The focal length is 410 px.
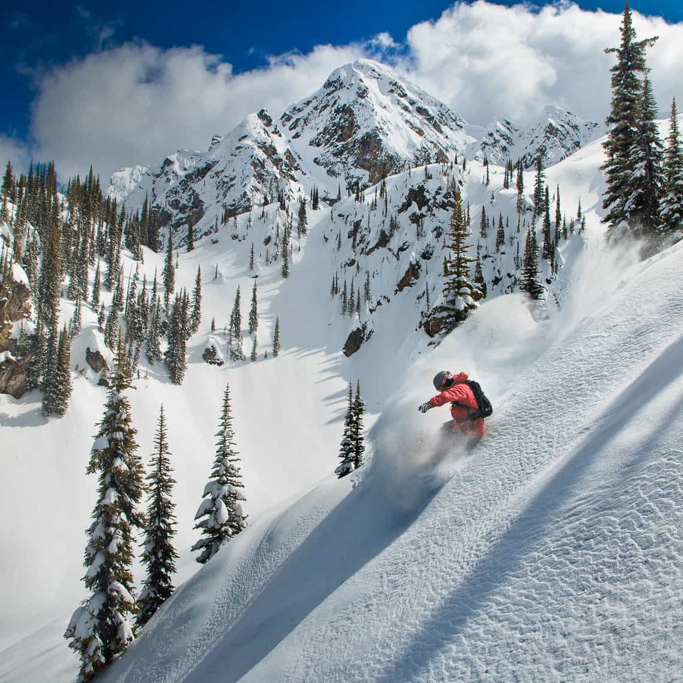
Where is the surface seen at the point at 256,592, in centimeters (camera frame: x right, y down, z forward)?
(-199, 587, 964)

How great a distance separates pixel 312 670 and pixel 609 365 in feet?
21.1

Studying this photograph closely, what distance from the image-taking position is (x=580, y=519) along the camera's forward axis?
4027mm

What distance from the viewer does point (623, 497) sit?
12.6 feet

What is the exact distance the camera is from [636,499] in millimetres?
3729

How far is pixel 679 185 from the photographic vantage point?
67.7ft

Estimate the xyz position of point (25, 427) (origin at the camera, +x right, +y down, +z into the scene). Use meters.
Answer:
(-44.78, 12.22, 58.38)

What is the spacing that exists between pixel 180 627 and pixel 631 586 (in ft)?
38.5

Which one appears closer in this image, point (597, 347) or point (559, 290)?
point (597, 347)

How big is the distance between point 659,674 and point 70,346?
8491 cm

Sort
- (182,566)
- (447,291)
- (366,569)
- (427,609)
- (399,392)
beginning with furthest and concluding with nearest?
(182,566)
(447,291)
(399,392)
(366,569)
(427,609)

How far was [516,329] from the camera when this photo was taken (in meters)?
11.4

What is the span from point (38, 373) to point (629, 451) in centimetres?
7920

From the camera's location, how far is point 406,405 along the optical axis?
32.5ft

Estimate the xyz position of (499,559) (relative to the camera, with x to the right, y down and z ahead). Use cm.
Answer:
(171, 236, 446)

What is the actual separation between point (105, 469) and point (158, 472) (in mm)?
4656

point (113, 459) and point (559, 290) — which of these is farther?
point (113, 459)

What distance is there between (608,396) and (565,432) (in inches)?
34.3

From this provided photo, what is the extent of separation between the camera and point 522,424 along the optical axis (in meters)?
7.17

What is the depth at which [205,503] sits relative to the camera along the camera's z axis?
2203 centimetres

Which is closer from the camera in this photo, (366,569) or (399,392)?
(366,569)

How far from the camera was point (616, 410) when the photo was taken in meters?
5.50

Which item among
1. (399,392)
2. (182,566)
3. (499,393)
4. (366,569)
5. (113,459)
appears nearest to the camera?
(366,569)
